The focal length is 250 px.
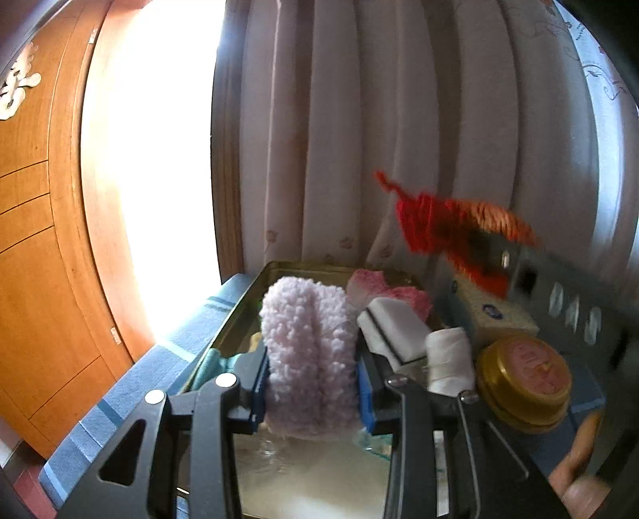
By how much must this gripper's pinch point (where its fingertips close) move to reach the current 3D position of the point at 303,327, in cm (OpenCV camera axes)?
(-0.4, -1.3, -3.4)

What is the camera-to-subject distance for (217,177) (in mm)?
369

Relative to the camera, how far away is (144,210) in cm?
72.6

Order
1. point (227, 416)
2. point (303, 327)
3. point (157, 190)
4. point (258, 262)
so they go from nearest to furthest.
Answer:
point (227, 416)
point (303, 327)
point (258, 262)
point (157, 190)

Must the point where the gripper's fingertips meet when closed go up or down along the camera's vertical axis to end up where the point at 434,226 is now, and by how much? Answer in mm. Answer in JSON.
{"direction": "up", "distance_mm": 59}

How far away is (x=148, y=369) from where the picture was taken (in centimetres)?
18.8

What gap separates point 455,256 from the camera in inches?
4.71

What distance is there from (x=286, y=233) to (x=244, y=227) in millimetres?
109

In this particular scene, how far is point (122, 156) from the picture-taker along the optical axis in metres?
0.69

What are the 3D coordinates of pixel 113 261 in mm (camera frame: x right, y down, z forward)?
(-826, -51, 767)

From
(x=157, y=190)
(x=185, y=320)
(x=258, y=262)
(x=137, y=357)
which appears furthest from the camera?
(x=137, y=357)

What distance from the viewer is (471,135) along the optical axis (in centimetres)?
21.2

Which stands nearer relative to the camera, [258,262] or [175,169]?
[258,262]

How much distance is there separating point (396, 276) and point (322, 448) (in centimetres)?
22.5

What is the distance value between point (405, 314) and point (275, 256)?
0.703 ft

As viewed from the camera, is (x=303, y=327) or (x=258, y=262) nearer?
(x=303, y=327)

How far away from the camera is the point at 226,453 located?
0.05 meters

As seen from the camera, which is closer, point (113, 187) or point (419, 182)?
point (419, 182)

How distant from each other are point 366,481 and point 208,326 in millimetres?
227

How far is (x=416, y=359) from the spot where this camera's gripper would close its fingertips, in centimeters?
8.3

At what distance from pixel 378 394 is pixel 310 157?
260 millimetres

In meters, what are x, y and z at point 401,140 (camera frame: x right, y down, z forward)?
(0.094, -0.141, 0.220)

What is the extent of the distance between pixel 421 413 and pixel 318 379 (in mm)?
42

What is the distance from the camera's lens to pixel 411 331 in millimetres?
167

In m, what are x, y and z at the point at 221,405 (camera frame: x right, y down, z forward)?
(-0.028, 0.040, 0.064)

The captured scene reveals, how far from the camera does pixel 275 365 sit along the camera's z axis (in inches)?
3.42

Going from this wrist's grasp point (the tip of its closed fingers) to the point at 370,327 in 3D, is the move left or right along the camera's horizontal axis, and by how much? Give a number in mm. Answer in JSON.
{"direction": "right", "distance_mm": 43}
